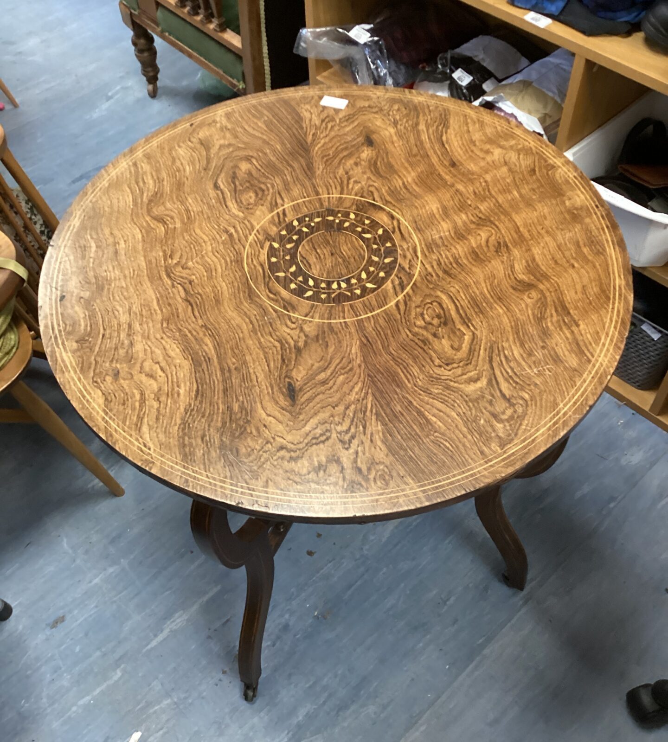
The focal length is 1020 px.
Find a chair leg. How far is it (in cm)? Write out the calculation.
Location: (62, 433)
Edges: (13, 386), (122, 494)
Size in pixels = √((122 - 13)² + (494 - 386)²) = 153 px
True size ≈ 32.0 cm
Distance from the camera = focal length · true size / size in pixels = 1020 · 32.0 / 153 = 213.3 cm
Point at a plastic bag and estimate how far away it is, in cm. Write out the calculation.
Location: (349, 52)
Edges: (299, 32), (389, 68)
Size in pixels = √((389 - 299)² + (68 - 32)²) = 97 px
True size ≈ 23.1 cm
Distance from the camera = focal length · true size / size in pixels = 1020 · 23.1 / 97 = 242.9 cm
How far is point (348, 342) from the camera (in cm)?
166.0
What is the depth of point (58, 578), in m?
2.179
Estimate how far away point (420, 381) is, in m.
1.610
